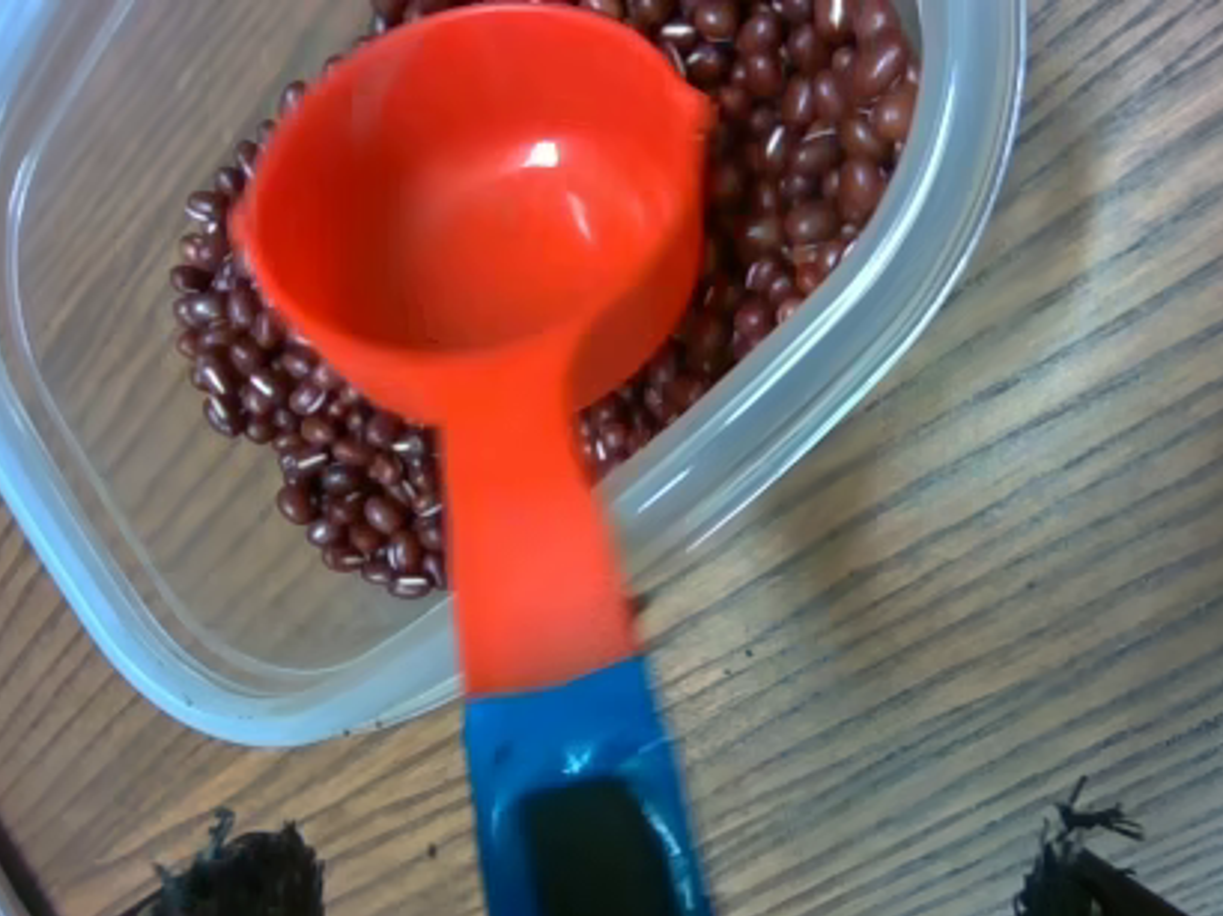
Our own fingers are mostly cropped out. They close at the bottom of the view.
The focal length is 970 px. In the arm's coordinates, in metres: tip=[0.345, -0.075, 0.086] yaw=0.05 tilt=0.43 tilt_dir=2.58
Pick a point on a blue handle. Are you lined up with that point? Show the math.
Blue handle: at (583, 833)
Spot straight below the gripper: (860, 633)
Error right in the image ≈ -0.014 m
Error up in the image ≈ -0.001 m
Image right, in the arm's axes = (cos(yaw), sin(yaw)) = (cos(0.05), sin(0.05)) = (0.999, 0.050)
Image up, in the arm's axes = (-sin(yaw), cos(yaw)) = (-0.050, 0.999)
Move = error right × image right + error up × image up = -0.014 × (0.999, 0.050) + (-0.001) × (-0.050, 0.999) = (-0.014, -0.002) m
Target = tip + move = (0.345, -0.075) + (-0.014, -0.002) = (0.331, -0.077) m
Length of the move = √((-0.014)² + (-0.002)²) = 0.014 m
Lined up (within 0.02 m)? 0.014 < 0.02, so yes
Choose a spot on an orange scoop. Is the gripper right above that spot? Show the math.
Orange scoop: at (469, 207)
Spot straight below the gripper: (860, 633)
Error right in the image ≈ -0.058 m
Error up in the image ≈ 0.074 m
Image right, in the arm's axes = (cos(yaw), sin(yaw)) = (cos(0.05), sin(0.05)) = (0.999, 0.050)
Image up, in the arm's axes = (-sin(yaw), cos(yaw)) = (-0.050, 0.999)
Move = error right × image right + error up × image up = -0.058 × (0.999, 0.050) + 0.074 × (-0.050, 0.999) = (-0.062, 0.071) m
Target = tip + move = (0.345, -0.075) + (-0.062, 0.071) = (0.283, -0.004) m
Length of the move = √((-0.062)² + 0.071²) = 0.094 m
Lined up (within 0.02 m)? 0.094 ≥ 0.02, so no
